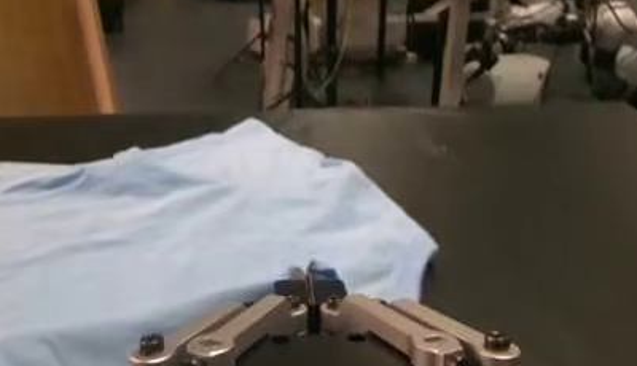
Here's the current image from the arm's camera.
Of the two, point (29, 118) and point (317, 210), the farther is point (29, 118).
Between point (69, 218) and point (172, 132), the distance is 177 millimetres.
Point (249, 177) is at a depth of 456 millimetres.
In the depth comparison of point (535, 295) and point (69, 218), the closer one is point (535, 295).
